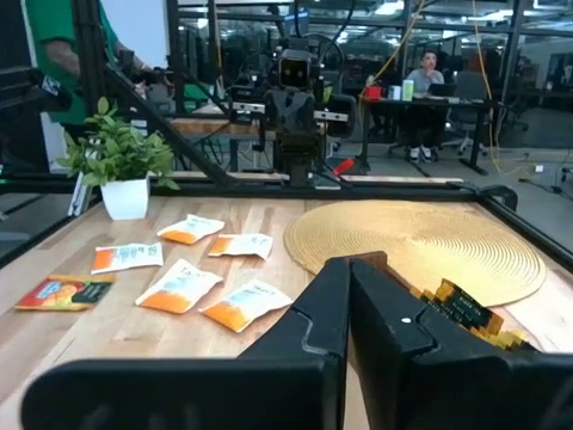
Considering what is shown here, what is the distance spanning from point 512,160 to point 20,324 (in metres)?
4.981

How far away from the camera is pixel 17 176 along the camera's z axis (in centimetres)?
76.6

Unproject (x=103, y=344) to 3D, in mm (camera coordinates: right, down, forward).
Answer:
(-166, 118, 366)

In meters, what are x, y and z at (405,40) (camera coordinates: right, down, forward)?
(1.264, -1.856, 4.007)

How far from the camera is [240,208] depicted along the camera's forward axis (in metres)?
0.704

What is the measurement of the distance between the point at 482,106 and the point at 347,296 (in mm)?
4466

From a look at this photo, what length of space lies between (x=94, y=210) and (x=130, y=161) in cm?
13.8

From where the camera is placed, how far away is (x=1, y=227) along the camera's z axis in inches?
85.50

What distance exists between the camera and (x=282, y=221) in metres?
0.645

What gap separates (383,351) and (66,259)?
0.538 m

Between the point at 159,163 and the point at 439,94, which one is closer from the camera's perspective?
the point at 159,163

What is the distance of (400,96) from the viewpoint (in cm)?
385.1

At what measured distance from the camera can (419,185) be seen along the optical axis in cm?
81.3

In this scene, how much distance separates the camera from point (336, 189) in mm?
764

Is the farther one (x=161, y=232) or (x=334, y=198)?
(x=334, y=198)

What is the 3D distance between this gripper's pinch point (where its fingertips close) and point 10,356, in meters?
0.368

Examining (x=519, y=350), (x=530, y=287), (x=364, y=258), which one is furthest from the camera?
(x=530, y=287)

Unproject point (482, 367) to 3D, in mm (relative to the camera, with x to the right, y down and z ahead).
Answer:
(19, 15, 36)

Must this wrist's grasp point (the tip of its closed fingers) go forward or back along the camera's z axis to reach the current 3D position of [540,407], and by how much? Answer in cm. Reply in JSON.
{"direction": "back", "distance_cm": 7.3}

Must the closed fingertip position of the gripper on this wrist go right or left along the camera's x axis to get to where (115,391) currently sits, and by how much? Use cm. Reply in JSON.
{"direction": "left", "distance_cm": 3.5}

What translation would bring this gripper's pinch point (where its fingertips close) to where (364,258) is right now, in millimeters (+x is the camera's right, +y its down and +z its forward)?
(61, 26, 286)

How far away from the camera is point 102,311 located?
413 mm

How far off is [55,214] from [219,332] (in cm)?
51.1

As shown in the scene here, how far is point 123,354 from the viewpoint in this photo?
1.160ft

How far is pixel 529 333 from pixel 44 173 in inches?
32.45

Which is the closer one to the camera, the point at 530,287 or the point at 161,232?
the point at 530,287

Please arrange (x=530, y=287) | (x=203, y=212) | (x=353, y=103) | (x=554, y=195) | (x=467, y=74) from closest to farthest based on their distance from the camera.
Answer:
(x=530, y=287) < (x=353, y=103) < (x=203, y=212) < (x=554, y=195) < (x=467, y=74)
